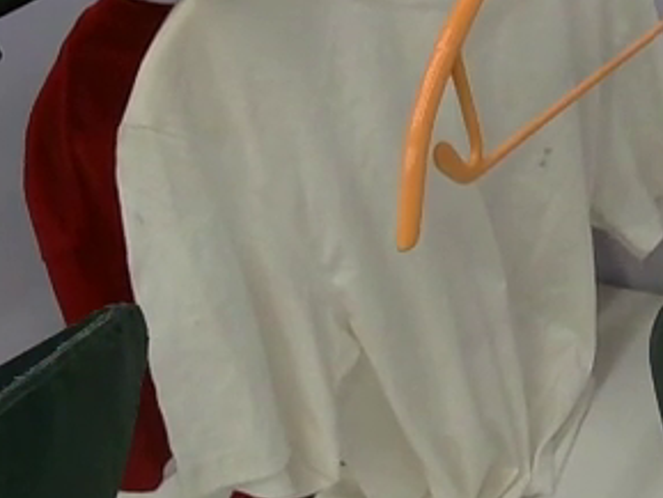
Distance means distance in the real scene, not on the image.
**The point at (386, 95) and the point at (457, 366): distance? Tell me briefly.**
About 0.224 meters.

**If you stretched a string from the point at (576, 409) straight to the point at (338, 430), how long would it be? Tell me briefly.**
~0.298 meters

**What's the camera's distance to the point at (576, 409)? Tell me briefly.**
Approximately 0.766 meters.

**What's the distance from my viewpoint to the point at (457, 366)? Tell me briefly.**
Depth: 0.657 meters.

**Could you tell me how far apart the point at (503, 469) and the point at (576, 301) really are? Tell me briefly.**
Best guess: 0.157 meters.

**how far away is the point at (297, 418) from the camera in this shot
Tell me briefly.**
Close to 0.544 meters.

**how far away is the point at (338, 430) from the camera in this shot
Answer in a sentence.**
It's 0.553 meters away.

